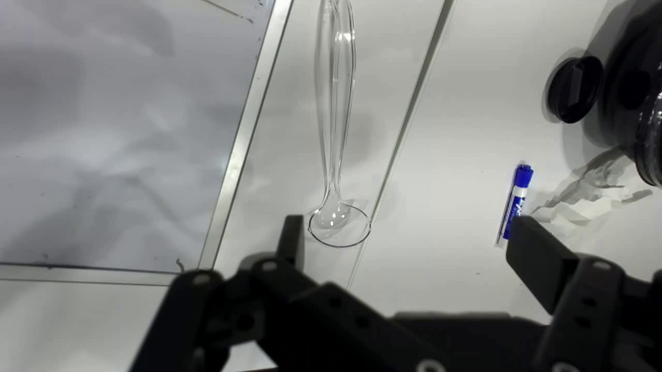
> How far from the camera would you say the blue marker seen at (x=515, y=201) is? Answer in a sentence.
By my estimate, the blue marker seen at (x=515, y=201) is 499 millimetres from the camera.
> Which has the larger depth value, the point at (x=434, y=95) or the point at (x=333, y=45)? Answer in a sentence.
Between the point at (x=333, y=45) and the point at (x=434, y=95), the one that lies farther from the camera is the point at (x=434, y=95).
> How far away does the point at (x=524, y=21) sit from the point where this was shot? Answer in a sentence.
From the lens, the point at (x=524, y=21) is about 404 millimetres away.
> Need the farther of the point at (x=57, y=105) and the point at (x=307, y=229) from the camera. Answer in a sentence.
Of the point at (x=57, y=105) and the point at (x=307, y=229), the one sitting further away is the point at (x=307, y=229).
> What distance separates the blue marker seen at (x=515, y=201) from the point at (x=333, y=45)? Answer in a sentence.
A string stretched from the blue marker seen at (x=515, y=201) to the point at (x=333, y=45) would measure 331 millimetres.
> Along the viewing direction, how far away is the point at (x=355, y=151)? Answer in a sentence.
The camera is separated from the point at (x=355, y=151) by 365 millimetres.
> Where along the depth axis is the point at (x=311, y=194), counting from the camera? Answer in a sentence.
The point at (x=311, y=194) lies at roughly 359 millimetres from the camera.
